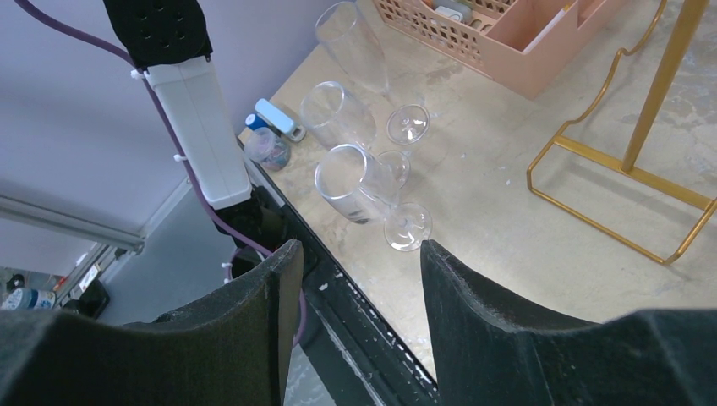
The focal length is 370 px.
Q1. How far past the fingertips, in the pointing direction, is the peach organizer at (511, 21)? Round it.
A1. Roughly 15 in.

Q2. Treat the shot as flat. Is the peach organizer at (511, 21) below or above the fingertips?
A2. The peach organizer at (511, 21) appears above the fingertips in the shot.

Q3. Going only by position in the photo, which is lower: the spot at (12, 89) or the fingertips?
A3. In the photo, the fingertips appear lower than the spot at (12, 89).

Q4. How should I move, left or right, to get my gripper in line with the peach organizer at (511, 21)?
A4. Right, I think.

